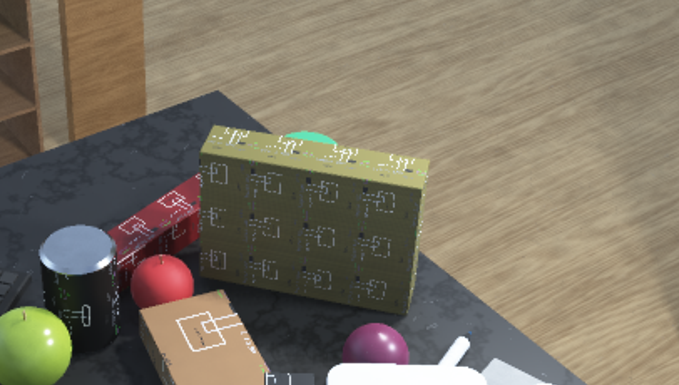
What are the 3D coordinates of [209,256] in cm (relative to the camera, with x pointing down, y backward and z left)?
(6.8, -133.6, 13.6)

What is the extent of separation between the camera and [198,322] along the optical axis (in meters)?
1.246

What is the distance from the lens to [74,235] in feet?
4.020

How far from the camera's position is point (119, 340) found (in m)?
1.270

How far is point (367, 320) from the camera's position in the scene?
4.324 feet

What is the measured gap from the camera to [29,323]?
3.843ft

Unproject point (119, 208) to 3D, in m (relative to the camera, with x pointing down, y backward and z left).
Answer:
(0.018, -1.442, 0.250)

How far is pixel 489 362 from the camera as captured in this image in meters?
1.281

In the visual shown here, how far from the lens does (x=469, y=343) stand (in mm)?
1285

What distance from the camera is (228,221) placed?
1.303 m

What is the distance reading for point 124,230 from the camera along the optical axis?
134.6 cm
